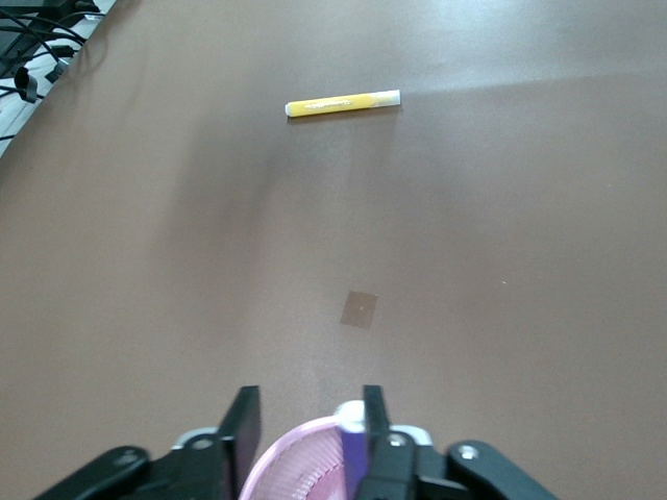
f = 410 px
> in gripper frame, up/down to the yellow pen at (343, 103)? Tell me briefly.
About 8.2 inches up.
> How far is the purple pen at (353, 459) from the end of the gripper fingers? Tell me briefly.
roughly 1.2 inches
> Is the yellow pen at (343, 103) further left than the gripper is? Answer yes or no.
no
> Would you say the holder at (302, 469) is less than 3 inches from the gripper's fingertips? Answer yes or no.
yes
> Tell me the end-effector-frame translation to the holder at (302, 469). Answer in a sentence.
Move the gripper 0.2 inches left, 1.7 inches down and 1.0 inches forward.
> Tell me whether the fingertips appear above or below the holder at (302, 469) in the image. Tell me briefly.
In the image, the fingertips are above the holder at (302, 469).
